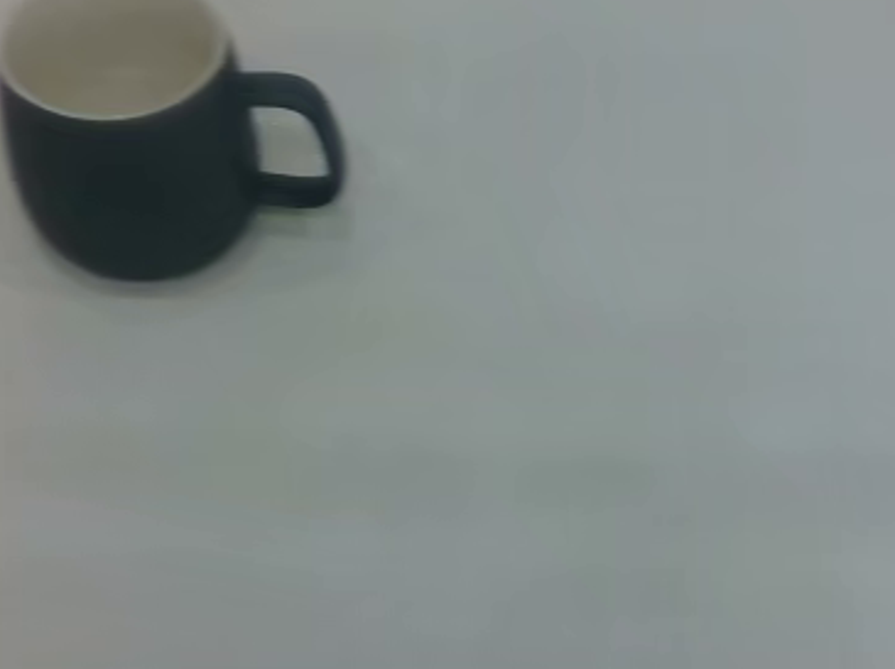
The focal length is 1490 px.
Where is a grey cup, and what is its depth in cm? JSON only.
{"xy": [140, 123], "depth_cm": 52.1}
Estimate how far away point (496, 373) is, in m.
0.569
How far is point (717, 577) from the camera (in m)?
0.528
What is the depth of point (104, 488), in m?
0.535
